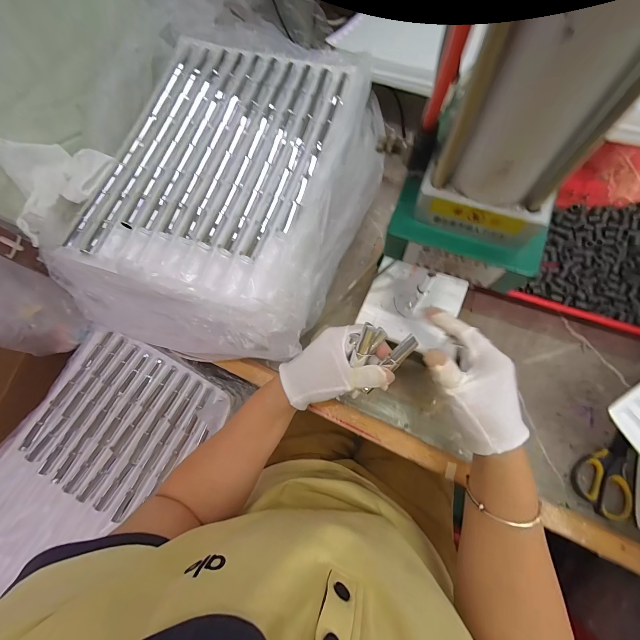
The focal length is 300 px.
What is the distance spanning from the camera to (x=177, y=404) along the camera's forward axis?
1.688ft

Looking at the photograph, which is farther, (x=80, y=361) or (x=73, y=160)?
(x=80, y=361)

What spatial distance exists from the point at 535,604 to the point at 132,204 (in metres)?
0.628

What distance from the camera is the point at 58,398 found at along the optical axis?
53.1 cm

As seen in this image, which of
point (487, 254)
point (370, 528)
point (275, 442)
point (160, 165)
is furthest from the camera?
point (160, 165)

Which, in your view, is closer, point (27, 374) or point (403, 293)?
point (403, 293)

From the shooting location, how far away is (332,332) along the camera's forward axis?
31.7 centimetres

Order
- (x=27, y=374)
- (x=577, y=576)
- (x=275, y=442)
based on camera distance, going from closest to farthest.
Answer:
1. (x=275, y=442)
2. (x=27, y=374)
3. (x=577, y=576)

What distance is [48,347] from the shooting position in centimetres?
57.0

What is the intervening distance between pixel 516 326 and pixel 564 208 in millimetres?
195

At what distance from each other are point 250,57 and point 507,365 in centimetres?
57.6

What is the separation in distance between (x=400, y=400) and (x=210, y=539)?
0.274m

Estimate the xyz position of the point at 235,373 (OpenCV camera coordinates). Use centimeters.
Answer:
(-12.0, 7.6, 42.4)

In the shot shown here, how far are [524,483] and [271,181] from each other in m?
0.442

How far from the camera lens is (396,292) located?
41.0 centimetres

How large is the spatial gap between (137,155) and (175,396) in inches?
15.07

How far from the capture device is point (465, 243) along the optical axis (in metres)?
0.196

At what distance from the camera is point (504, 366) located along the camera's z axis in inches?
10.61

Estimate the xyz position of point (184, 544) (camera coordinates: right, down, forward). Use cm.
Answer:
(-10.6, 17.6, 23.3)

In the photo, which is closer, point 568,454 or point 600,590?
point 568,454

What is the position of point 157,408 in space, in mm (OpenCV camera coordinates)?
(-282, 153, 514)

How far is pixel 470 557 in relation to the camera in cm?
29.6

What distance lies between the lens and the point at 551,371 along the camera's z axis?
0.412 m
